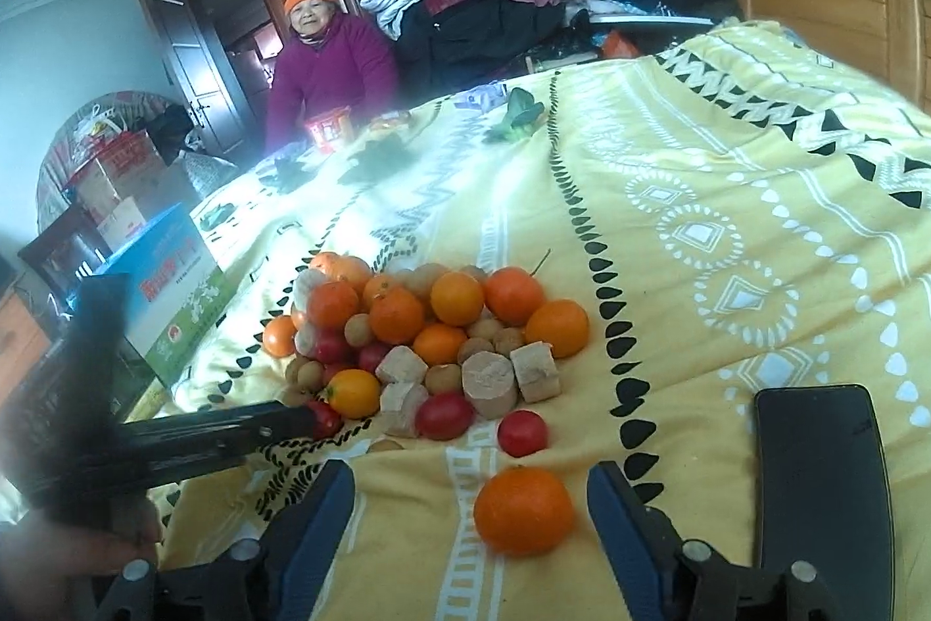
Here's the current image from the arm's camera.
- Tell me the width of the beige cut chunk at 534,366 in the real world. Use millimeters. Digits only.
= 22
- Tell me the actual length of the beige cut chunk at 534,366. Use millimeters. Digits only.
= 31
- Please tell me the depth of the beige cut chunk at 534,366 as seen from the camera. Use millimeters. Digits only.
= 215
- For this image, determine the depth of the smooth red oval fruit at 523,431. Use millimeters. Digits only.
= 195
